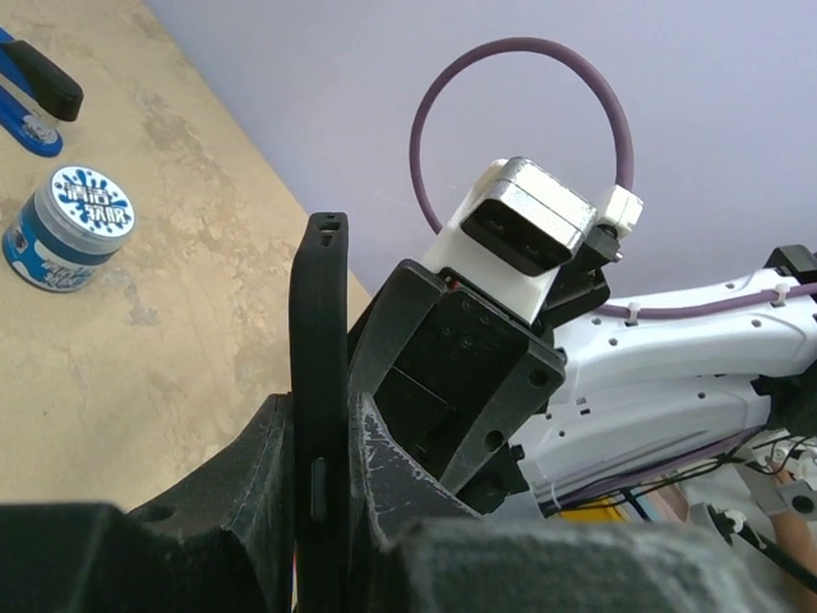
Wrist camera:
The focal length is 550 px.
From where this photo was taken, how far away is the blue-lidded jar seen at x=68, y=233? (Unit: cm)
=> 35.1
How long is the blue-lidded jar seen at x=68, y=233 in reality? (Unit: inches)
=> 3.5
